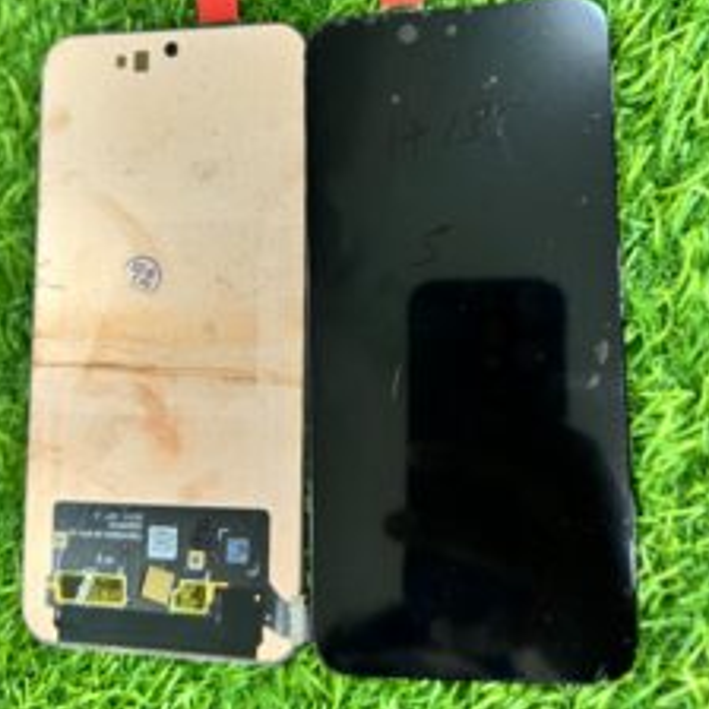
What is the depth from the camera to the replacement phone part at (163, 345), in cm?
22.3
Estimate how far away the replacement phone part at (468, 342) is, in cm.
20.9
